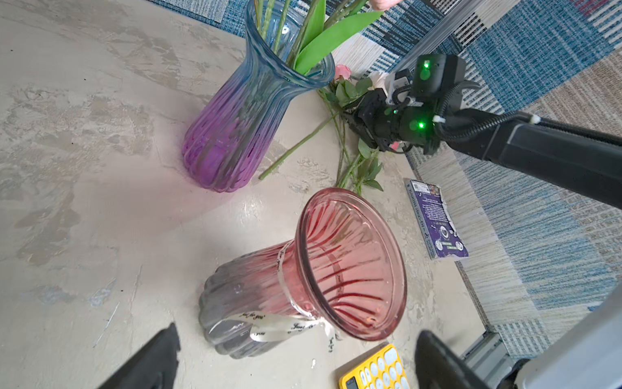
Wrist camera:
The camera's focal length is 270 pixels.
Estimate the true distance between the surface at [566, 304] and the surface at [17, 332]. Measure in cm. Approximately 88.7 cm
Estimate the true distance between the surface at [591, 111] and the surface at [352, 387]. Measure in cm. Approximately 67.8 cm
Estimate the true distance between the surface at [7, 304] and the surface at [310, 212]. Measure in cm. Approximately 27.6 cm
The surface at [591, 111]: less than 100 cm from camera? Yes
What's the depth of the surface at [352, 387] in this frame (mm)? Approximately 375 mm
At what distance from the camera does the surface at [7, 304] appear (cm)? Approximately 22.3 cm
